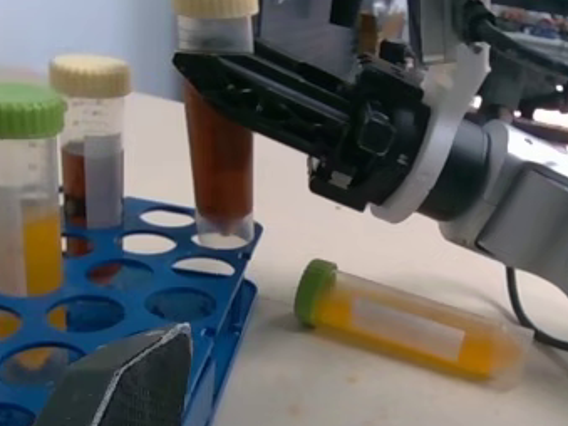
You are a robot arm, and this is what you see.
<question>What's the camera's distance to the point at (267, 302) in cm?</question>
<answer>Approx. 36.1cm.</answer>
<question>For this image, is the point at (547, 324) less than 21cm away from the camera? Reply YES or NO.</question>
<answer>NO.</answer>
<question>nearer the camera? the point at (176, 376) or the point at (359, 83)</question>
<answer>The point at (176, 376).</answer>
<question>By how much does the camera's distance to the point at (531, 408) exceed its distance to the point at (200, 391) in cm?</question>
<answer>Approx. 5.5cm.</answer>
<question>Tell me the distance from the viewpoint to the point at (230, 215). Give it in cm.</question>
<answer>Approx. 31.4cm.</answer>
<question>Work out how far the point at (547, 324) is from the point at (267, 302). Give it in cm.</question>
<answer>Approx. 16.1cm.</answer>
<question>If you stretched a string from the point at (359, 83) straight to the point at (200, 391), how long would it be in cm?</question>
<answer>Approx. 13.9cm.</answer>
